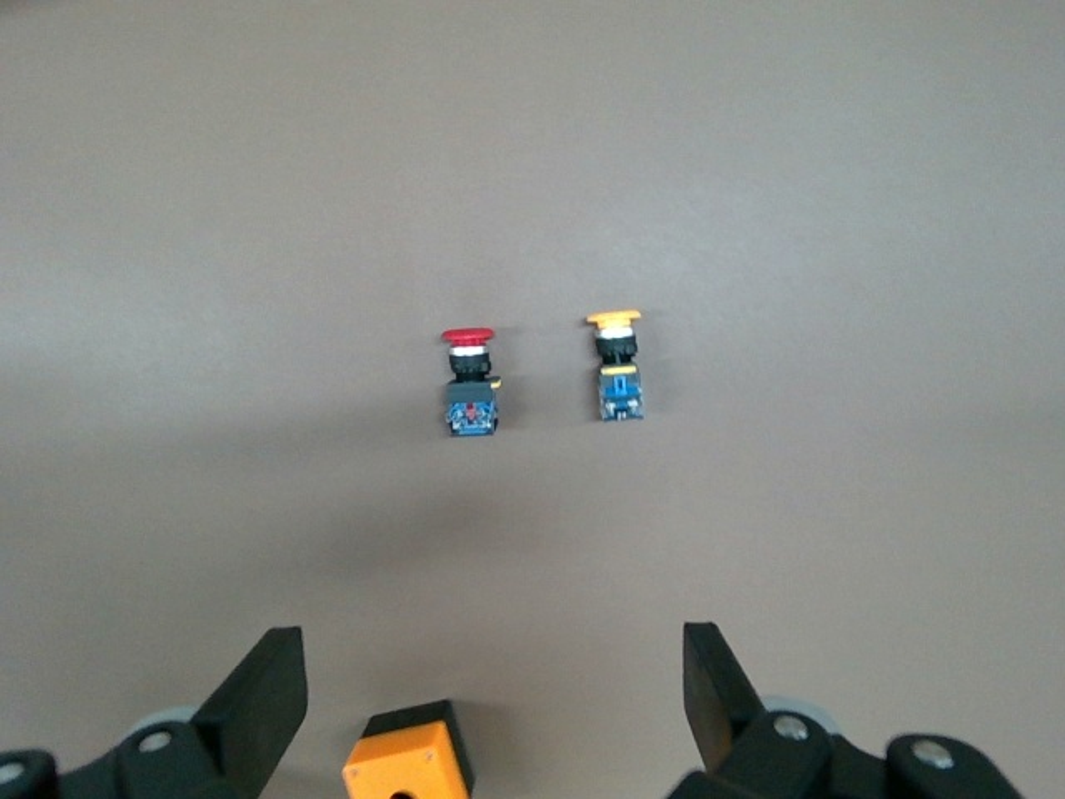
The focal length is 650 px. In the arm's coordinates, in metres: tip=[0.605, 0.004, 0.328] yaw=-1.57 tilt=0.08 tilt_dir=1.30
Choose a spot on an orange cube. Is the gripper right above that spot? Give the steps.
Orange cube: pixel (410, 763)
Going straight down, the gripper lands at: (553, 438)
Offset right in the image ≈ -0.105 m
Offset up in the image ≈ -0.229 m
Image right, in the arm's axes = (cos(yaw), sin(yaw)) = (cos(-1.57), sin(-1.57)) = (0.001, -1.000)
Image up, in the arm's axes = (-sin(yaw), cos(yaw)) = (1.000, 0.001)
Move = offset right × image right + offset up × image up = -0.105 × (0.001, -1.000) + (-0.229) × (1.000, 0.001) = (-0.229, 0.105) m
New position = tip + move = (0.605, 0.004) + (-0.229, 0.105) = (0.376, 0.109) m
Length of the move = √((-0.229)² + 0.105²) = 0.252 m
Lined up (within 0.02 m)? 0.252 ≥ 0.02, so no
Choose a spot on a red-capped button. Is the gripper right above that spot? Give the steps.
Red-capped button: pixel (471, 378)
Going straight down, the gripper lands at: (553, 438)
Offset right in the image ≈ -0.058 m
Offset up in the image ≈ 0.049 m
Image right, in the arm's axes = (cos(yaw), sin(yaw)) = (cos(-1.57), sin(-1.57)) = (0.001, -1.000)
Image up, in the arm's axes = (-sin(yaw), cos(yaw)) = (1.000, 0.001)
Move = offset right × image right + offset up × image up = -0.058 × (0.001, -1.000) + 0.049 × (1.000, 0.001) = (0.049, 0.058) m
New position = tip + move = (0.605, 0.004) + (0.049, 0.058) = (0.654, 0.062) m
Length of the move = √(0.049² + 0.058²) = 0.076 m
Lined up (within 0.02 m)? 0.076 ≥ 0.02, so no
